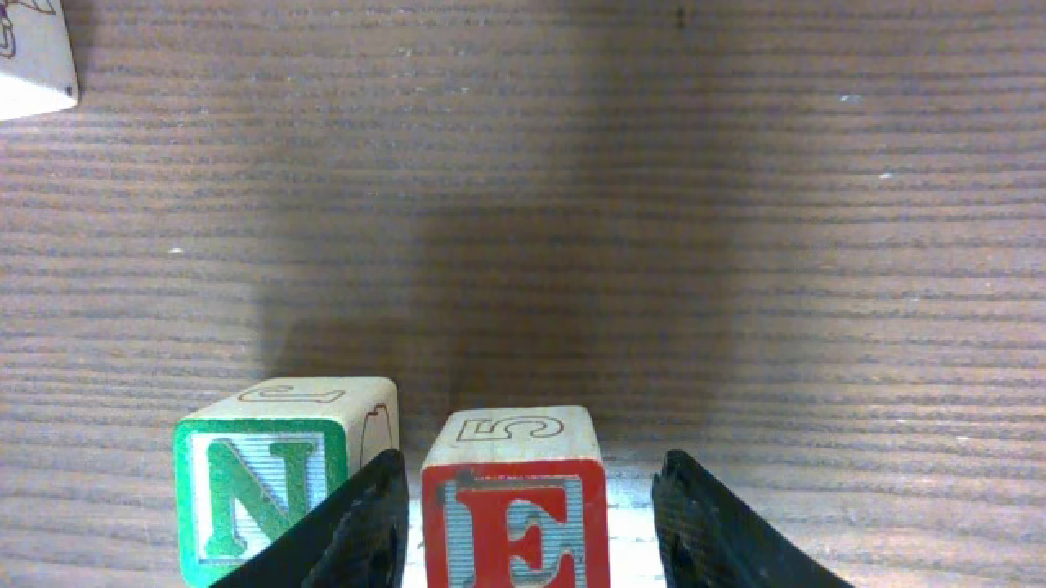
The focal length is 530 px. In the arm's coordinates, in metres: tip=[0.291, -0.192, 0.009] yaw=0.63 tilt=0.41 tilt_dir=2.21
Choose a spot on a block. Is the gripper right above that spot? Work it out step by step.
Block: pixel (514, 476)
Going straight down, the gripper lands at: (522, 482)
Offset right in the image: about -0.001 m
Offset up in the image: about 0.006 m
Image right, in the arm's axes = (cos(yaw), sin(yaw)) = (cos(0.63), sin(0.63)) = (0.808, 0.589)
Image up, in the arm's axes = (-sin(yaw), cos(yaw)) = (-0.589, 0.808)
Move = offset right * image right + offset up * image up = -0.001 * (0.808, 0.589) + 0.006 * (-0.589, 0.808) = (-0.004, 0.004) m
Target = tip + move = (0.291, -0.192) + (-0.004, 0.004) = (0.287, -0.188) m
Length of the move = sqrt((-0.004)^2 + 0.004^2) = 0.006 m
Lined up (within 0.02 m)? 0.006 < 0.02, so yes
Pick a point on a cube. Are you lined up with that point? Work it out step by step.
Cube: pixel (38, 72)
Going straight down, the gripper lands at: (522, 482)
Offset right in the image: about -0.096 m
Offset up in the image: about 0.076 m
Image right, in the arm's axes = (cos(yaw), sin(yaw)) = (cos(0.63), sin(0.63)) = (0.808, 0.589)
Image up, in the arm's axes = (-sin(yaw), cos(yaw)) = (-0.589, 0.808)
Move = offset right * image right + offset up * image up = -0.096 * (0.808, 0.589) + 0.076 * (-0.589, 0.808) = (-0.122, 0.005) m
Target = tip + move = (0.291, -0.192) + (-0.122, 0.005) = (0.169, -0.187) m
Length of the move = sqrt((-0.122)^2 + 0.005^2) = 0.122 m
Lined up (within 0.02 m)? 0.122 >= 0.02, so no
